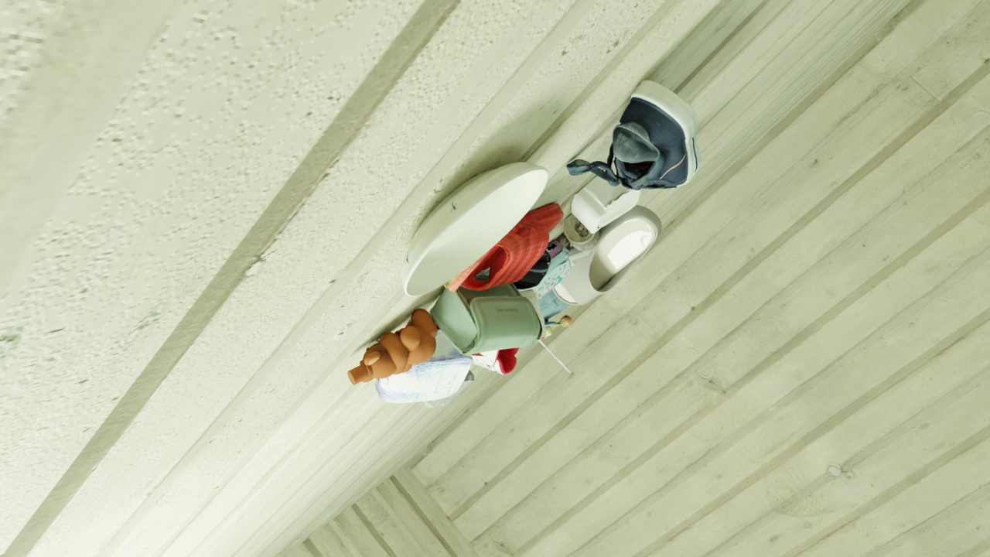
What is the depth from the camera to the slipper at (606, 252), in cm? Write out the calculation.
Edge pixels: (652, 212), (565, 301)
True size across the view ≈ 23.0 cm
Size in the image = √((652 − 565)² + (301 − 212)²) = 124 px
Focal length ≈ 710 px
Depth = focal length × true size / size in the image = 710 × 23.0 / 124 = 131.7 cm
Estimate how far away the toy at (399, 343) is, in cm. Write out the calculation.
Edge pixels: (352, 384), (434, 321)
True size across the view ≈ 13.2 cm
Size in the image = √((434 − 352)² + (384 − 321)²) = 103 px
Depth = focal length × true size / size in the image = 710 × 13.2 / 103 = 91.0 cm
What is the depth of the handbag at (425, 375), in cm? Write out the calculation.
Edge pixels: (384, 401), (454, 346)
True size across the view ≈ 13.3 cm
Size in the image = √((454 − 384)² + (401 − 346)²) = 89 px
Depth = focal length × true size / size in the image = 710 × 13.3 / 89 = 106.1 cm
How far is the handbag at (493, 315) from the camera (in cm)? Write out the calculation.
Edge pixels: (436, 323), (538, 314)
True size across the view ≈ 13.7 cm
Size in the image = √((538 − 436)² + (323 − 314)²) = 102 px
Depth = focal length × true size / size in the image = 710 × 13.7 / 102 = 95.4 cm
